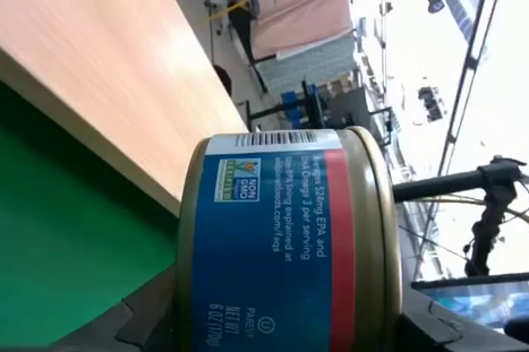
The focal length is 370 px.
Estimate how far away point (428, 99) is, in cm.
389.8
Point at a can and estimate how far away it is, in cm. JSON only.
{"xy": [288, 260], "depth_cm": 7.1}
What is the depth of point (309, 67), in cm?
537.7
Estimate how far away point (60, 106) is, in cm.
14.6
